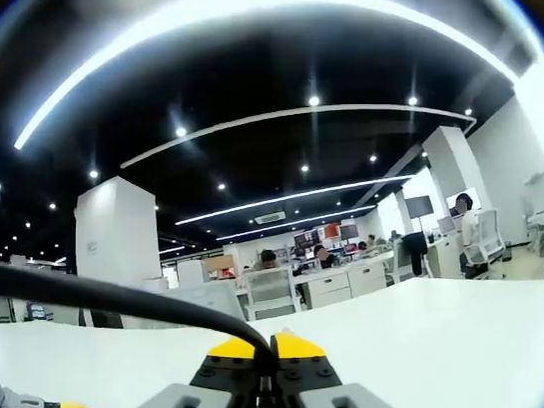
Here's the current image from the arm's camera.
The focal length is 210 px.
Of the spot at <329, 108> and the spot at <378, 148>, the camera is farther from the spot at <378, 148>.
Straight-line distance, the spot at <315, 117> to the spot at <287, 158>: four feet.
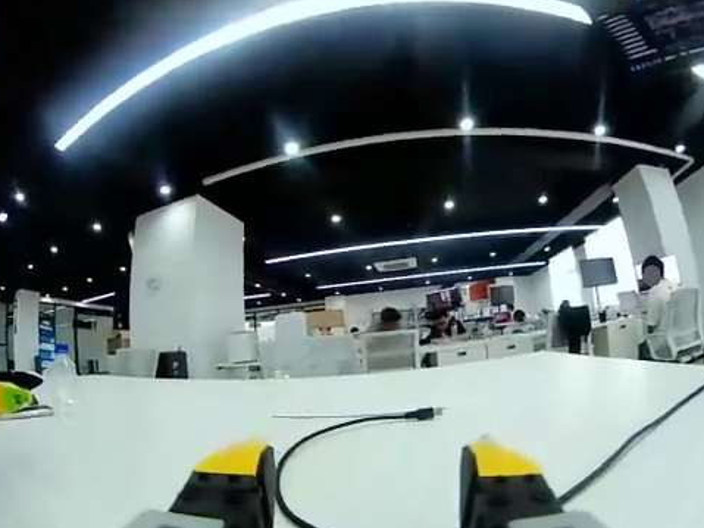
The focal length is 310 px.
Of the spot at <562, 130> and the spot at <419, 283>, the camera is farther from the spot at <419, 283>.
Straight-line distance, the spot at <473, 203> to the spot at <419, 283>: six feet.
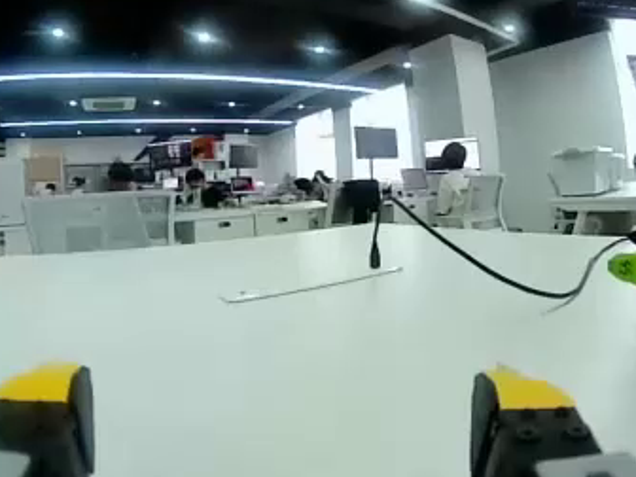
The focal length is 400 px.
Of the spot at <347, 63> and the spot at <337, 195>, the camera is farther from the spot at <347, 63>.
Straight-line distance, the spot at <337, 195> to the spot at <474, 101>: eight feet.
